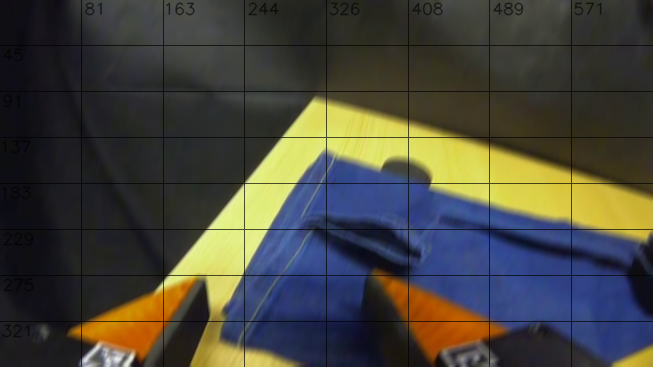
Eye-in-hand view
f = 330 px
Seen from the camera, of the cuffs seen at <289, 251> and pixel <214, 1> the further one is pixel <214, 1>.
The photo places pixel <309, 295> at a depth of 17.4 centimetres.
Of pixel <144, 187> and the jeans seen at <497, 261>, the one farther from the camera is pixel <144, 187>.
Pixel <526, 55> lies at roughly 30.8 centimetres from the camera.
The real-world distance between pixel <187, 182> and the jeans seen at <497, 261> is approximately 42.5 centimetres.
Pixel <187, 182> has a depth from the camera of 45.5 centimetres.
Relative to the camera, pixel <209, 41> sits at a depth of 35.2 centimetres.
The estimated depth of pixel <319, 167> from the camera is 29.0 centimetres.
